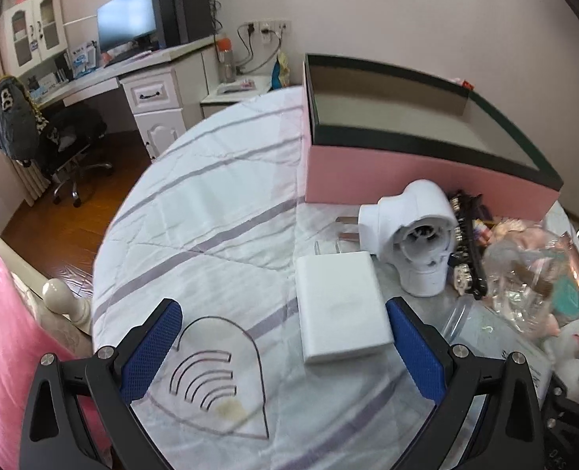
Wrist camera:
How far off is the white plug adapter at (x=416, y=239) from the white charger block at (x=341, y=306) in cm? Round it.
7 centimetres

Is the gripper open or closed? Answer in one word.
Open

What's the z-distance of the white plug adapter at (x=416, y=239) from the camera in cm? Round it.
13 centimetres

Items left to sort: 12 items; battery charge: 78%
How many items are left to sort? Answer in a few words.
12 items

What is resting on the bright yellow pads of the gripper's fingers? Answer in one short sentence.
The pads on the gripper's fingers are blue, not yellow, and nothing is resting on them.

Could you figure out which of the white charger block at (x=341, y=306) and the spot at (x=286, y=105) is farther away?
the spot at (x=286, y=105)

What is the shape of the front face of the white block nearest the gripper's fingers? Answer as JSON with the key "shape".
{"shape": "rectangular"}

